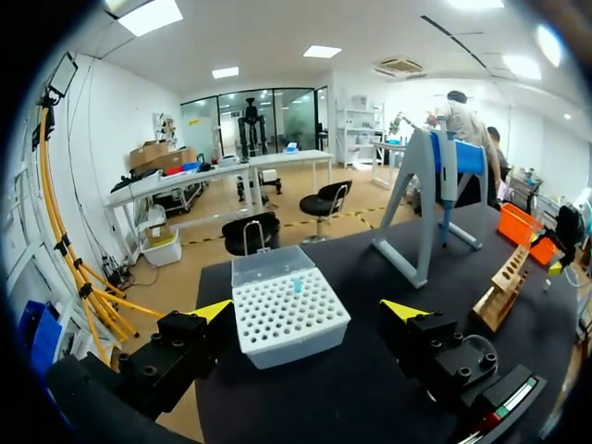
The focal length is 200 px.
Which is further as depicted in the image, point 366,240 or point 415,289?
point 366,240

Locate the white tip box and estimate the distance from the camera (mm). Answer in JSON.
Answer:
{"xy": [288, 310], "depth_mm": 224}

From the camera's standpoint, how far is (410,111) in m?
4.362

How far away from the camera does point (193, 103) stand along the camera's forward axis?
3.960 m

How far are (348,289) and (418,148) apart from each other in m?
0.269

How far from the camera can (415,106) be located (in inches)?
168.99

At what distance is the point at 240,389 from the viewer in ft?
0.585

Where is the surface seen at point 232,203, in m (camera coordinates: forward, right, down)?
(2.832, -1.115, -0.438)

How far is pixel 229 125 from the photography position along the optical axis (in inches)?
183.01

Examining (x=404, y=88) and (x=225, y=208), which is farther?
(x=404, y=88)

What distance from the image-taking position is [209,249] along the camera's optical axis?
1775mm

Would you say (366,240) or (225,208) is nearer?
(366,240)

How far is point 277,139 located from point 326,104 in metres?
1.764

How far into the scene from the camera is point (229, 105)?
4374 millimetres

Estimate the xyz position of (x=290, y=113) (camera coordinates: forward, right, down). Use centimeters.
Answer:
(498.9, -43.7, -346.3)

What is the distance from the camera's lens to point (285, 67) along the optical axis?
3.413m

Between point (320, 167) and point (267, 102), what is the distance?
102.62 inches

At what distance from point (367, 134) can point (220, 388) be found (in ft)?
16.905
